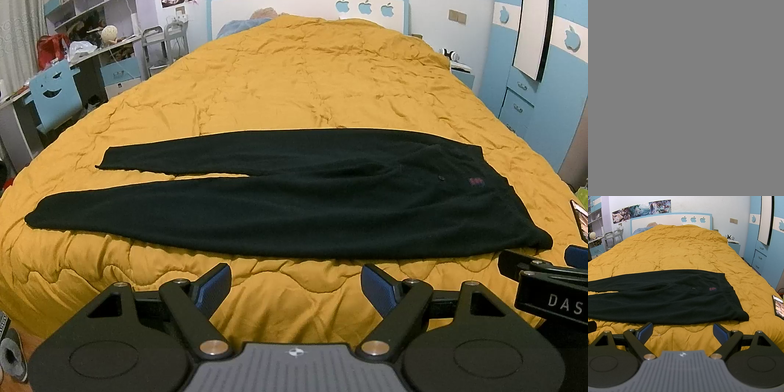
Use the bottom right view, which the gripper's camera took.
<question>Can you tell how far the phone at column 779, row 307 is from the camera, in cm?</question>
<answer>45 cm</answer>
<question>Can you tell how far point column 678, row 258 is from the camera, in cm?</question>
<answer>82 cm</answer>
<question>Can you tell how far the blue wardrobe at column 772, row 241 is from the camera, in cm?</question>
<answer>118 cm</answer>
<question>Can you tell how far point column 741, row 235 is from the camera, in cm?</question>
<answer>194 cm</answer>
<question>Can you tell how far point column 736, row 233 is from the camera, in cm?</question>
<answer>192 cm</answer>
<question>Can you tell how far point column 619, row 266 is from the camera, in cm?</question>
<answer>74 cm</answer>
